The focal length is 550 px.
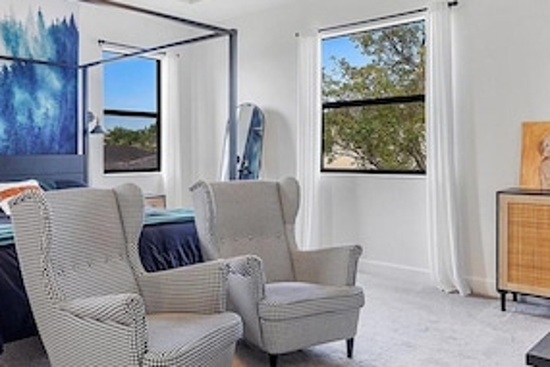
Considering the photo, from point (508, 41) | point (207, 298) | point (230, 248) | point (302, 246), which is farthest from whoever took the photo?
point (302, 246)

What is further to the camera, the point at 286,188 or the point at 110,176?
the point at 110,176

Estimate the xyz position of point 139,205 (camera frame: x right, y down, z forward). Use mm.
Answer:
(-723, 116, 2810)

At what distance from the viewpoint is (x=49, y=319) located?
2323 mm

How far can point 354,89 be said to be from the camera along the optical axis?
18.2 ft

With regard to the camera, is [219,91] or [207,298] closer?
[207,298]

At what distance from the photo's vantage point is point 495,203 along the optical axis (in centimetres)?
473

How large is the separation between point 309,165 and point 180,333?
11.3ft

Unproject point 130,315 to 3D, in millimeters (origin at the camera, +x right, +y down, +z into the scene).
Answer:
(-570, 511, 2082)

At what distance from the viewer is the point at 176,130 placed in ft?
20.6

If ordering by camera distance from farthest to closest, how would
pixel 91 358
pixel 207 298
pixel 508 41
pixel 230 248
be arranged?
pixel 508 41, pixel 230 248, pixel 207 298, pixel 91 358

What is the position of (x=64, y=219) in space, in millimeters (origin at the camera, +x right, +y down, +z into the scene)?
(-994, 170, 2444)

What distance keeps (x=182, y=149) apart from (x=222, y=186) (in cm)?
313

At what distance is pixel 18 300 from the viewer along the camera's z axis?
2657 millimetres

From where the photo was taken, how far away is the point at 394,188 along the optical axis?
17.3 ft

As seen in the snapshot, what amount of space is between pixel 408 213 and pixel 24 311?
351cm

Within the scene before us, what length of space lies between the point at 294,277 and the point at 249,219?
0.45 meters

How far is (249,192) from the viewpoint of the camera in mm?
3547

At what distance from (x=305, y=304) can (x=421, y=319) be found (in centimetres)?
138

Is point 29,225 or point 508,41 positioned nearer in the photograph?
point 29,225

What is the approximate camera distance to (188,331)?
235 cm

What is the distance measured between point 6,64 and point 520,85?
4.35 meters

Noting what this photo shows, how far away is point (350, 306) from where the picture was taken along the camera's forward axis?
3153 mm
